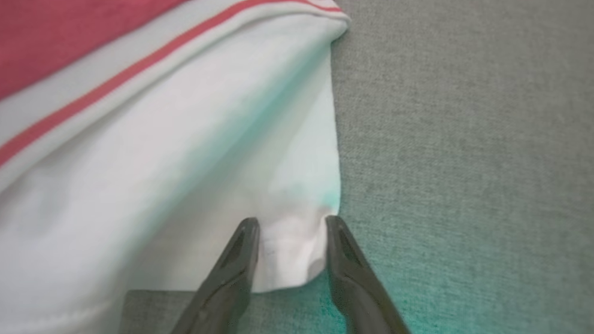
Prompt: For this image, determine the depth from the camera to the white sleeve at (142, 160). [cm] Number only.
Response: 8.1

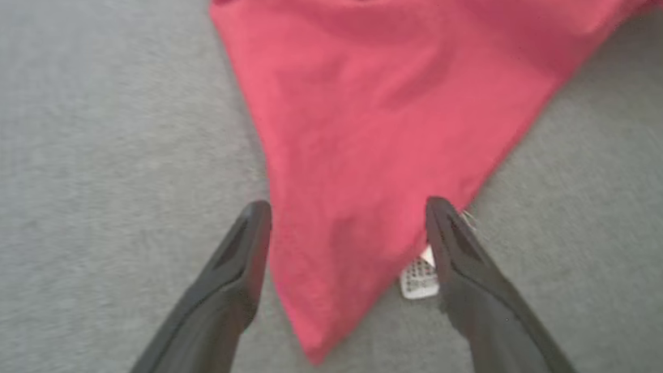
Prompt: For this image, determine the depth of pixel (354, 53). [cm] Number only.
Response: 17.9

